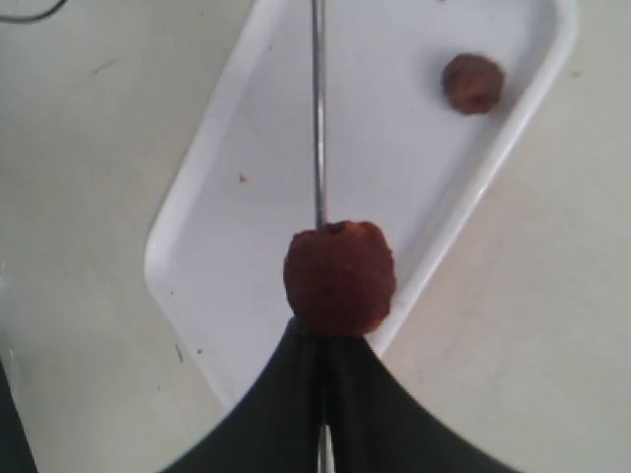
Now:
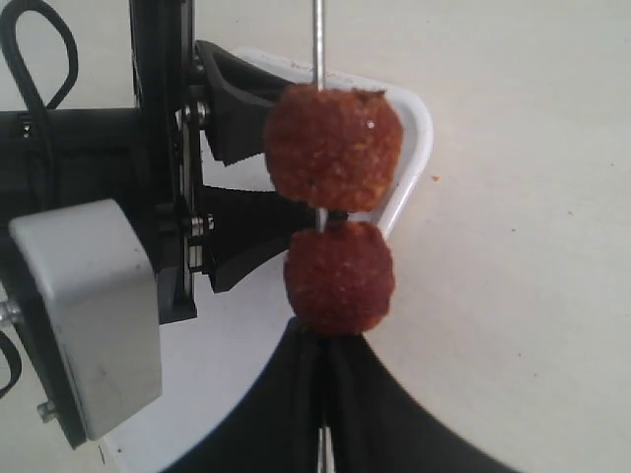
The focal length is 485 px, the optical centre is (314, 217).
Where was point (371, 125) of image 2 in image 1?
moved
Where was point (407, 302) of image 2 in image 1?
[535, 219]
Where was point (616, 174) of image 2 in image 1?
out of view
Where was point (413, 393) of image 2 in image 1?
[538, 321]
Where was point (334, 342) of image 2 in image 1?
on the gripper
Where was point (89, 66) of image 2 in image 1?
out of view
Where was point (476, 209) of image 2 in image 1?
out of view
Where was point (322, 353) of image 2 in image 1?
on the gripper
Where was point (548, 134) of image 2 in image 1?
out of view
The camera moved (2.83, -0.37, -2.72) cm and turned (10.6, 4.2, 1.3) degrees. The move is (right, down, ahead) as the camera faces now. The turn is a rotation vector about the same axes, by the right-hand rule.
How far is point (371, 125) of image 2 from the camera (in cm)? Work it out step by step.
In image 1: it moved, so can't triangulate
Estimated depth: about 9.2 cm
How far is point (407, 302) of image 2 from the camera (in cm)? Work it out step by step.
In image 1: (535, 219)
Lens distortion: small
Corrected for the turn = (535, 219) rotated by (-10.6, -4.2, -1.3) degrees = (498, 304)
Disparity in x = 498 - 407 = 91 px
Pixels from centre = 498 - 314 = 184 px
Depth = (focal length * move right - pixels from centre * move ahead) / disparity = (485 * 2.83 - 184 * (-2.72)) / 91 = (1372.55 - (-500.48)) / 91 = 1873.03 / 91 = 20.6 cm
